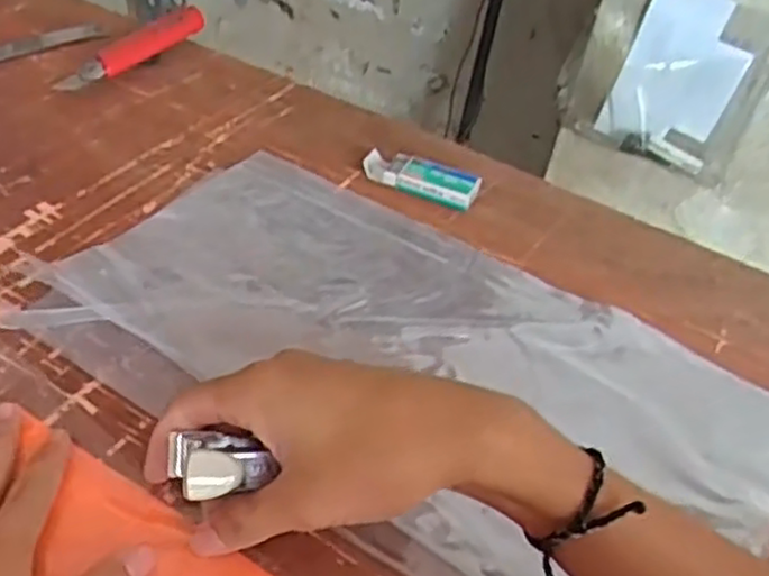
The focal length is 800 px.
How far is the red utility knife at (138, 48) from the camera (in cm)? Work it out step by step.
Edges: (56, 89), (202, 12)
Real size parallel to the image plane ≈ 13.3 cm
Size in the image = sqrt((202 - 56)^2 + (89 - 12)^2) = 165 px
Distance from the camera = focal length * real size / size in the image = 800 * 13.3 / 165 = 64.5 cm
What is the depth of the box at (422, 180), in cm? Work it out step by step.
Edges: (364, 158), (476, 195)
Real size parallel to the image plane ≈ 8.1 cm
Size in the image = sqrt((476 - 364)^2 + (195 - 158)^2) = 118 px
Distance from the camera = focal length * real size / size in the image = 800 * 8.1 / 118 = 54.9 cm
